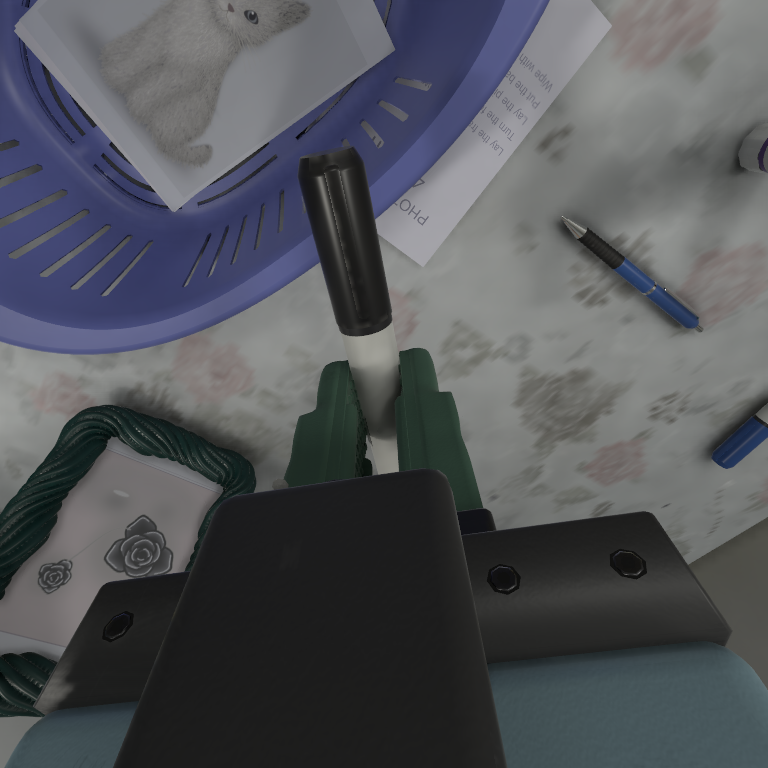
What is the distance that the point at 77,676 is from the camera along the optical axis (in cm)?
6.4

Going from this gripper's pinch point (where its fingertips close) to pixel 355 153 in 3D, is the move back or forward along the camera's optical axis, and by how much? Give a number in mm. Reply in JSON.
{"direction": "back", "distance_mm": 48}

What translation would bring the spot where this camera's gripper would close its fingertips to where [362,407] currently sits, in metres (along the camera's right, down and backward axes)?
(-0.007, 0.007, 0.007)

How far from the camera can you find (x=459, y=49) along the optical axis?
163 millimetres

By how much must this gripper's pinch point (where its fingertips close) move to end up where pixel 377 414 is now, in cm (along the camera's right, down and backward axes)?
(-0.1, 0.9, 1.0)

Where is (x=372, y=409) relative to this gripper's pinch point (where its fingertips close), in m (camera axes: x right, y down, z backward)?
(-0.003, 0.007, 0.010)

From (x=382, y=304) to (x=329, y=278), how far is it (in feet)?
0.06

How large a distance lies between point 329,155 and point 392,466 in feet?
0.34

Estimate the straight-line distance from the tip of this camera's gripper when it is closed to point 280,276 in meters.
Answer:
0.07

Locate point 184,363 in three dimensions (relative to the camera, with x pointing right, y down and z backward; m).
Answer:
(-0.148, -0.015, -0.323)

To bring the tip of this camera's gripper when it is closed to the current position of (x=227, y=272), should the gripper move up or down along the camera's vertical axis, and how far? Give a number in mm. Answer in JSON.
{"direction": "up", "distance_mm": 55}

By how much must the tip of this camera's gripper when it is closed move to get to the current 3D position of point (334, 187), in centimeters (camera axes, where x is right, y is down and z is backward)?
(-1.1, -4.9, 5.2)

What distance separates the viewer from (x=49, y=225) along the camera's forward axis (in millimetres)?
228

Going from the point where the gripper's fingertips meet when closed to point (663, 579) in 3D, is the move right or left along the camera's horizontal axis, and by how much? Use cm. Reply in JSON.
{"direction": "right", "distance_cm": 3.9}

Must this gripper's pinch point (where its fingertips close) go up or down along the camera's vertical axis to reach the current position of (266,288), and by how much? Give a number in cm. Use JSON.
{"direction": "up", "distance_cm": 4.4}

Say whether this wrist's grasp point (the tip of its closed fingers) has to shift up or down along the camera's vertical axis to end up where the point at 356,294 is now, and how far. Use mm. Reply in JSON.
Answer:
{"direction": "up", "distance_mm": 26}

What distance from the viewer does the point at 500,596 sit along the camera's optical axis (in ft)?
0.20

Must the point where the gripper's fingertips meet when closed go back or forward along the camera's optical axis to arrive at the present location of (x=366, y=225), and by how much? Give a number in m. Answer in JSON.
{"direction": "back", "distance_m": 0.042}

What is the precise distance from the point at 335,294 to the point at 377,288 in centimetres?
1.2

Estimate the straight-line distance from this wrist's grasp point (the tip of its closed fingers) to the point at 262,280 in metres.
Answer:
0.08
